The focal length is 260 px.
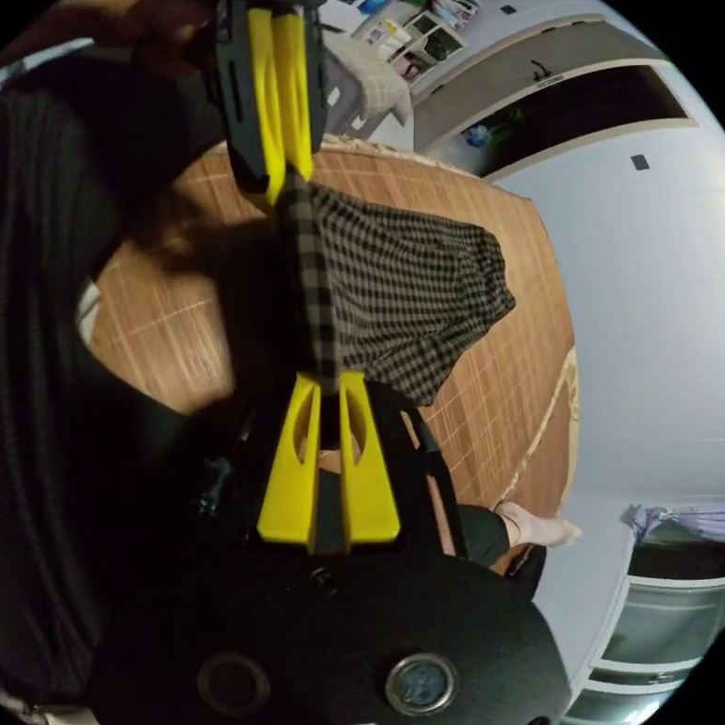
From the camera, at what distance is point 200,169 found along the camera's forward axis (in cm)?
27.3

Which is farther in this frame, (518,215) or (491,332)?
(518,215)

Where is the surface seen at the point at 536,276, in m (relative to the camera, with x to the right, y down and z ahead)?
(0.801, -0.403, 1.032)

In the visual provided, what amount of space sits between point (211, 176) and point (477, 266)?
608 millimetres

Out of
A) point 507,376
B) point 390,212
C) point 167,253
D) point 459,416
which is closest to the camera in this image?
point 167,253

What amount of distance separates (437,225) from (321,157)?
28.2 centimetres

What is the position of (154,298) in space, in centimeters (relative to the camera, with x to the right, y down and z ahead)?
(-24.7, -8.4, 24.6)

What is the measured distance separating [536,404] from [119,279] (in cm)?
120.8

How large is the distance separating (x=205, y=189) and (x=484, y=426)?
751 millimetres

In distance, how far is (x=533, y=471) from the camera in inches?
34.06

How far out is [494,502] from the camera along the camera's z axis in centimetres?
66.3

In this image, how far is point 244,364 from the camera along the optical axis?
307 mm

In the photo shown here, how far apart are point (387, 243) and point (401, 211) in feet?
0.355

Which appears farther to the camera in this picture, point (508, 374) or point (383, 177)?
point (508, 374)

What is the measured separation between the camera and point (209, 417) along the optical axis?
0.277 meters

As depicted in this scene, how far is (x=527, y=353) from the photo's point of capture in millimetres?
854

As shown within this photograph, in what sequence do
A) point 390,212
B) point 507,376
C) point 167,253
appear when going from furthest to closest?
point 507,376
point 390,212
point 167,253

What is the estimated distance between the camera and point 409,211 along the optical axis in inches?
19.75

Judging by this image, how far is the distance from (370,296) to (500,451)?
60.5 cm

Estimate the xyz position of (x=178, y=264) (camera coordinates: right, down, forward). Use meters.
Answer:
(-0.225, -0.129, 0.263)

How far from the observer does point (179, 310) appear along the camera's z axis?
264 millimetres

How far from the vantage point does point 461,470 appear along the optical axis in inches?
22.06

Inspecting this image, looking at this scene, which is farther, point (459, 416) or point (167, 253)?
point (459, 416)
